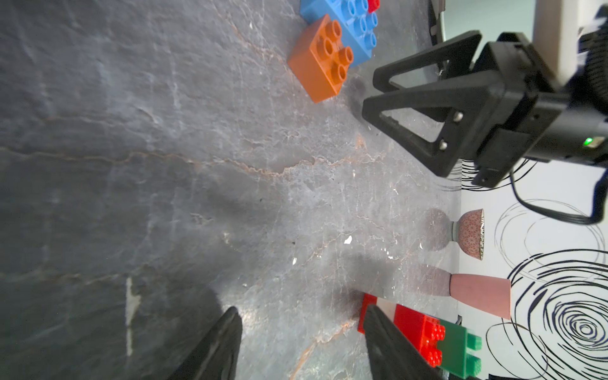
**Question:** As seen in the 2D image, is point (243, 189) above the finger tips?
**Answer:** Yes.

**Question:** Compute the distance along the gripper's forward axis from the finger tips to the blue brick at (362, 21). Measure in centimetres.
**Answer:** About 12.3 centimetres along the axis.

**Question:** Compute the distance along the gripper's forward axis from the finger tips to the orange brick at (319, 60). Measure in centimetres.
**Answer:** About 7.8 centimetres along the axis.

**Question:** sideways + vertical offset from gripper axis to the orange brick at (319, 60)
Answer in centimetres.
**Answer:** Move 1.1 centimetres to the right and 9.6 centimetres up.

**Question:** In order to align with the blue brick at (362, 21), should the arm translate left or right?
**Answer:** The blue brick at (362, 21)? right.

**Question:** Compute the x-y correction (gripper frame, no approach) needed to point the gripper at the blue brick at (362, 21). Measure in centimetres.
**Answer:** The in-plane displacement from the gripper axis to the blue brick at (362, 21) amounts to 4.3 centimetres to the right and 12.1 centimetres up.

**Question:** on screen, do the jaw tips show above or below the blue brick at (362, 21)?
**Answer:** The jaw tips appear below the blue brick at (362, 21) in the frame.

